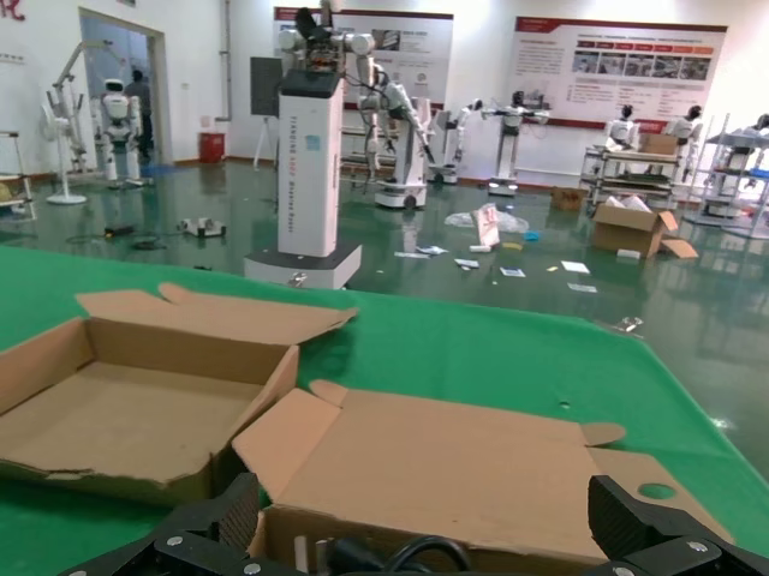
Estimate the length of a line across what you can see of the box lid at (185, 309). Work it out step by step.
Physical size ≈ 30.6 cm
Edges: (81, 295), (333, 329)
Apparent size = √((333 - 81)² + (329 - 295)²) = 254 px
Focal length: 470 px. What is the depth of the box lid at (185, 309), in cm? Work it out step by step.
Distance from the camera = focal length × physical size / apparent size = 470 × 30.6 / 254 = 56.6 cm
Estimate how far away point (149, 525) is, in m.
0.330
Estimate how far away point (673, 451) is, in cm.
45.9
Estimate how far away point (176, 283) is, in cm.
77.2
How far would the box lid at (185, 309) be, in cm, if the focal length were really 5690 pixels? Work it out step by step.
Distance from the camera = focal length × physical size / apparent size = 5690 × 30.6 / 254 = 685.5 cm
